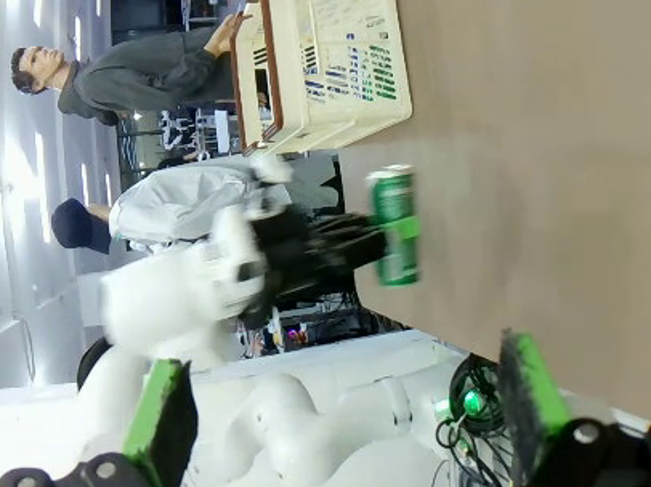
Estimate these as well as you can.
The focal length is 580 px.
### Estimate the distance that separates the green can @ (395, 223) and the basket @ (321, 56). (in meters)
Roughly 0.28 m.

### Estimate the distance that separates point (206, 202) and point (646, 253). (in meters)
Roughly 1.63 m.

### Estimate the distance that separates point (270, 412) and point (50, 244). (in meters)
Roughly 4.34 m.

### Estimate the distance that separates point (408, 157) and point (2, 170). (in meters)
Roughly 3.74 m.

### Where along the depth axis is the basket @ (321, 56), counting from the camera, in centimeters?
Its depth is about 78 cm.

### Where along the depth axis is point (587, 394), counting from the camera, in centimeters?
That's 52 cm.

